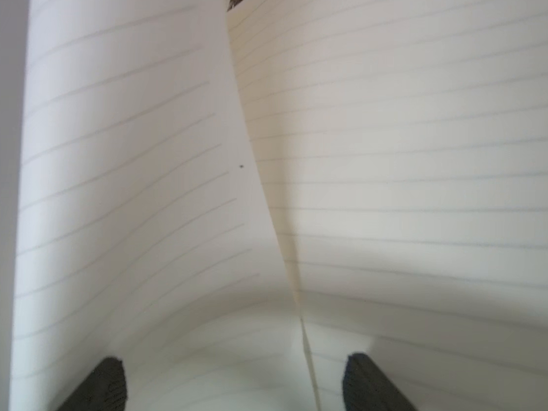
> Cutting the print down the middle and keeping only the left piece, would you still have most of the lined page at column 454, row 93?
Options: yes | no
no
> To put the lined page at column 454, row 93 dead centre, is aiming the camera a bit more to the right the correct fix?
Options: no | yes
yes
